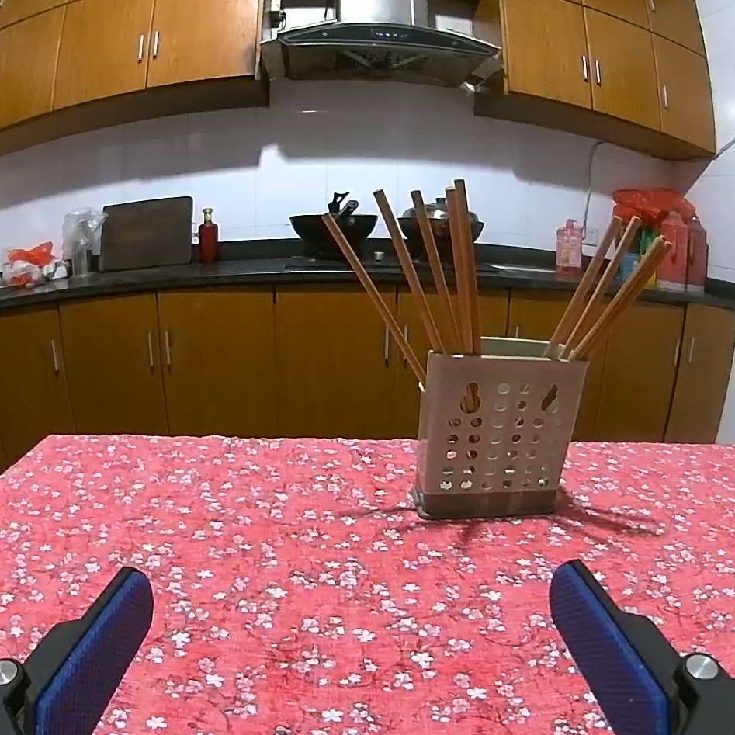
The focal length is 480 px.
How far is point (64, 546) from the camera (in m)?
0.334
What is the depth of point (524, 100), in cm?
145.9
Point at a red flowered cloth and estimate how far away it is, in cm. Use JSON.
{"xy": [355, 719], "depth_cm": 21.5}
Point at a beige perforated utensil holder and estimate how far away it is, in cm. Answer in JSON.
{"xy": [497, 418], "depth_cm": 37.1}
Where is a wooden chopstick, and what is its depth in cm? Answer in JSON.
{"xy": [437, 341], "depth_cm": 34.5}
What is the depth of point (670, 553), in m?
0.335
